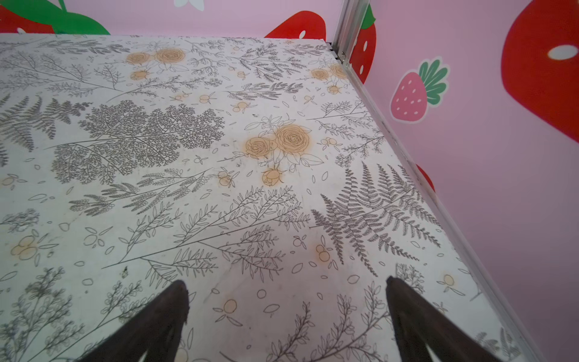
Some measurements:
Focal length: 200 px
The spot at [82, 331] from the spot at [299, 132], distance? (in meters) roughly 0.232 m
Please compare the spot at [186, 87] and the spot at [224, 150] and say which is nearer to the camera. the spot at [224, 150]
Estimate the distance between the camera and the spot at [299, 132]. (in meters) roughly 0.244 m
